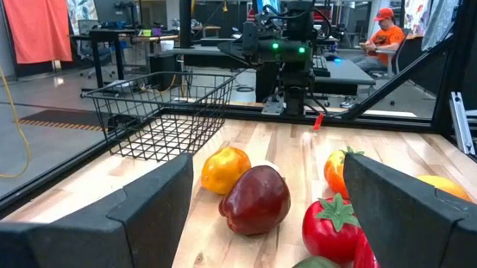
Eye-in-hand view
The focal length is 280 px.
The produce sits 227 millimeters from the gripper's fingertips.
